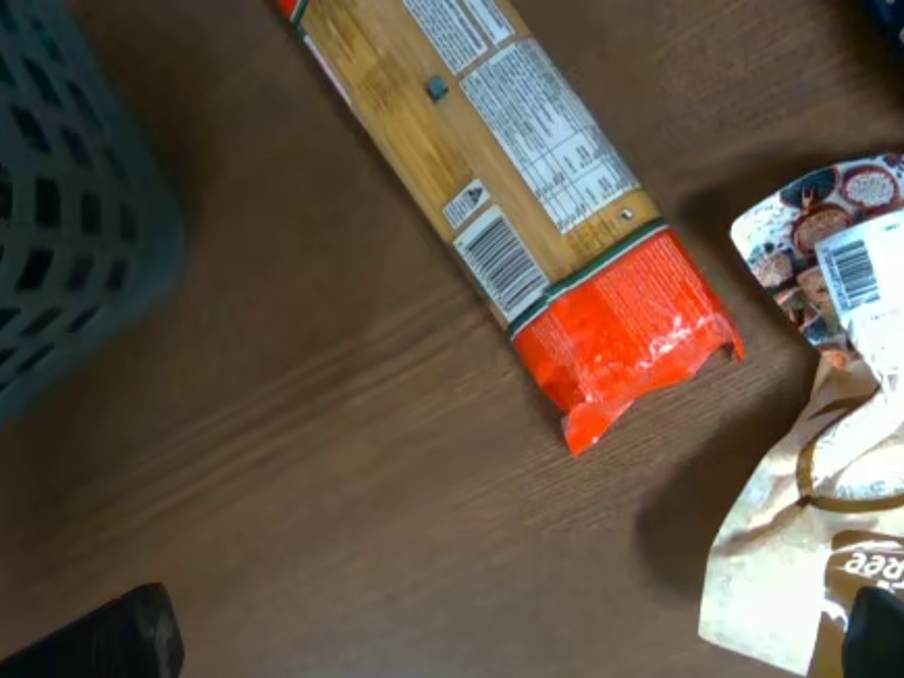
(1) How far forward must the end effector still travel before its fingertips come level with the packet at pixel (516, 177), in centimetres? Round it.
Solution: 22 centimetres
